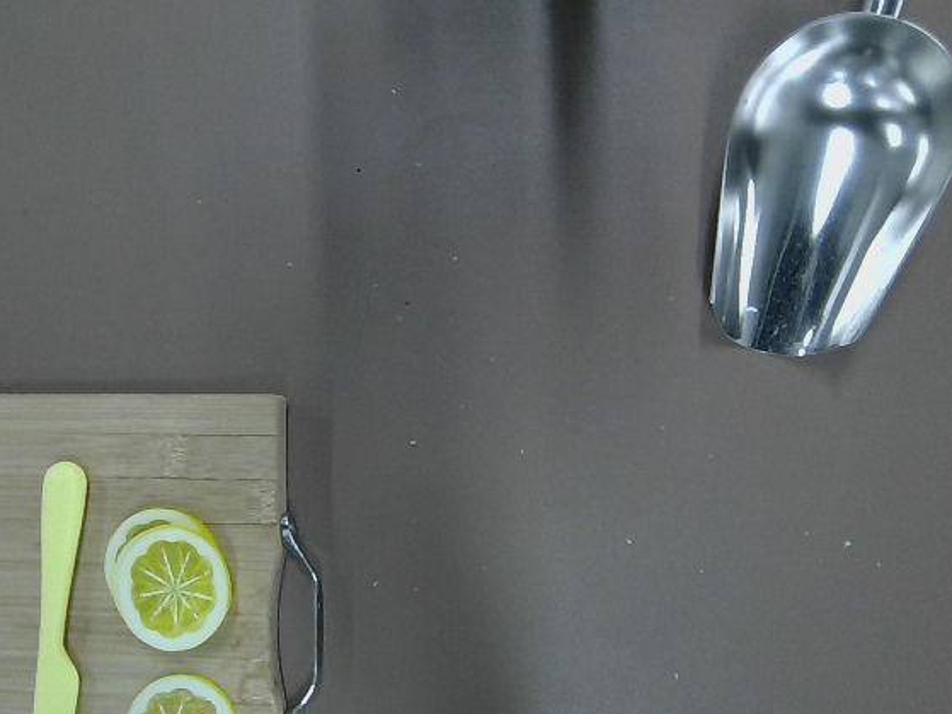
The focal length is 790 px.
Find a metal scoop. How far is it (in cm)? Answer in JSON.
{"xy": [847, 137], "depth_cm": 34.6}
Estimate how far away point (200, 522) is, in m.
0.391
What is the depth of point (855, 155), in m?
0.346
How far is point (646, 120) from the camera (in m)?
0.386
